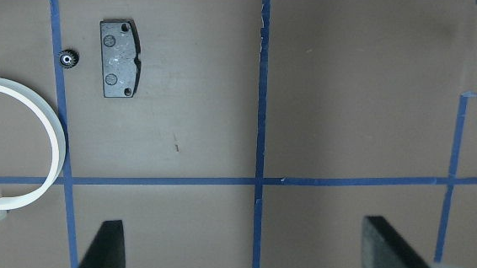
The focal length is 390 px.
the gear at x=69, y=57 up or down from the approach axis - Up
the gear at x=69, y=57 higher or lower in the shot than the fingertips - Higher
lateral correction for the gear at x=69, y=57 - Left
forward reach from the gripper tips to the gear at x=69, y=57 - 297 mm
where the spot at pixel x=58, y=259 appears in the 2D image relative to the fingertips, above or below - Below
